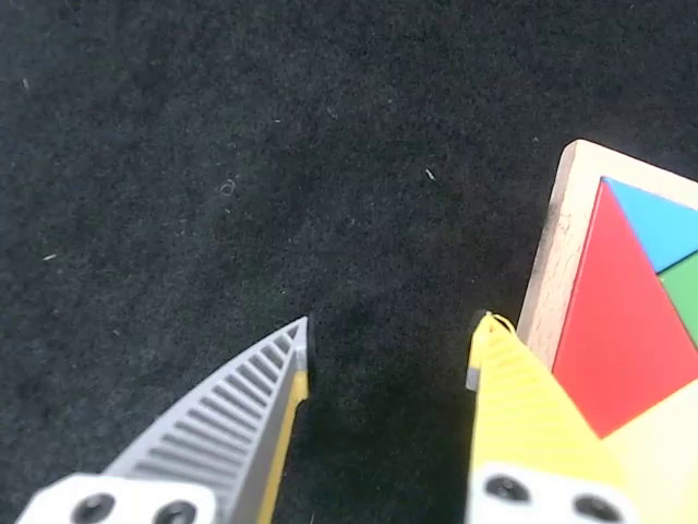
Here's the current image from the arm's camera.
the surface at x=638, y=40 rearward offset from the surface at x=119, y=64: 2.3 centimeters.
real distance the surface at x=279, y=106 to the surface at x=629, y=287: 12.4 centimeters.
depth at the surface at x=221, y=217: 15.1 centimeters.
estimated depth of the surface at x=642, y=293: 15.6 centimeters.
straight-line distance the surface at x=642, y=293 to the surface at x=681, y=359: 2.4 centimeters.
camera-to-surface at x=279, y=106 distance: 15.8 centimeters.
